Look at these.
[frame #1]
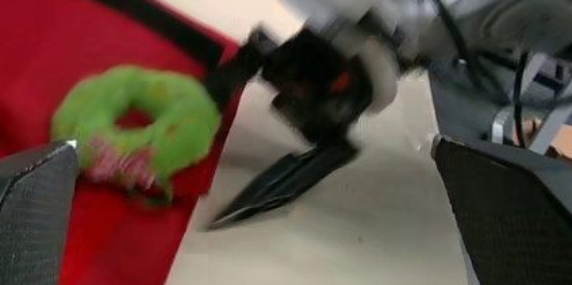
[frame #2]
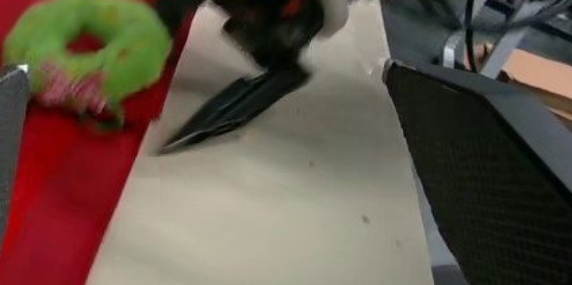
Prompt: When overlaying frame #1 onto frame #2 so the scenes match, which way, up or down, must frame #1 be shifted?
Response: up

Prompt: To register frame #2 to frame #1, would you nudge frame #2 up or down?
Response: down

